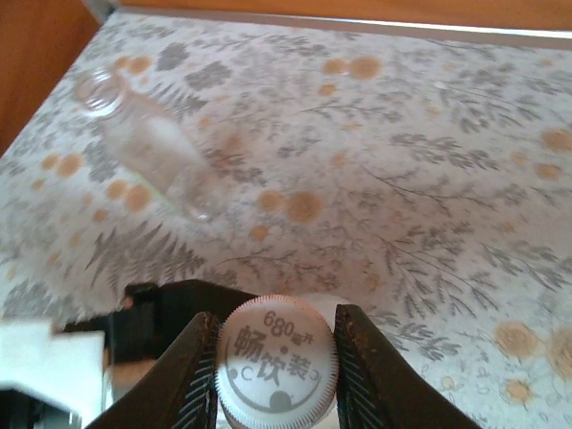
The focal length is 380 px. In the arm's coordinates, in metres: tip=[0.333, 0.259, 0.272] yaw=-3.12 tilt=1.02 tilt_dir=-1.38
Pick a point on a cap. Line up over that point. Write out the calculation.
Cap: pixel (276, 359)
Going straight down, the gripper lands at: (357, 389)
Offset right in the image ≈ 0.007 m, ignoring height (the point only appears left of the landing spot because of the viewpoint)
Offset up in the image ≈ -0.010 m, ignoring height (the point only appears above the landing spot because of the viewpoint)
Image right, in the arm's axes = (cos(yaw), sin(yaw)) = (cos(-3.12), sin(-3.12)) = (-1.000, -0.022)
Image up, in the arm's axes = (-sin(yaw), cos(yaw)) = (0.022, -1.000)
Move = offset right · image right + offset up · image up = 0.007 · (-1.000, -0.022) + (-0.010) · (0.022, -1.000) = (-0.007, 0.010) m
New position = tip + move = (0.333, 0.259) + (-0.007, 0.010) = (0.326, 0.269) m
Length of the move = √((-0.007)² + 0.010²) = 0.012 m
Already lined up (within 0.02 m)? 0.012 < 0.02, so yes
